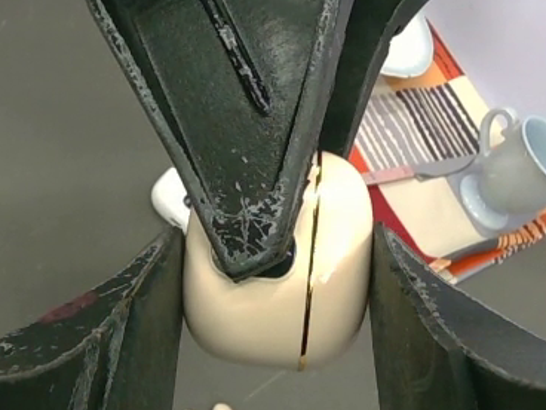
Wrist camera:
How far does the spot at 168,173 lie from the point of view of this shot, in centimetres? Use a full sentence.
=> From the viewpoint of this photo, the spot at 168,173 is 39.6 cm away.
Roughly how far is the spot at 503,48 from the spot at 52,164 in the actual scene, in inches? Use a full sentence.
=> The segment joining the spot at 503,48 and the spot at 52,164 has a length of 21.8 in.
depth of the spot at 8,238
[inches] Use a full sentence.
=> The spot at 8,238 lies at roughly 13.4 in from the camera.
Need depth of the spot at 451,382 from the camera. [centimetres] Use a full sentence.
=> The depth of the spot at 451,382 is 7.4 cm.
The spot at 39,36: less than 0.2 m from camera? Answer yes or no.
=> No
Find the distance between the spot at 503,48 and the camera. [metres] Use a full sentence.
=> From the lens, the spot at 503,48 is about 0.691 m away.
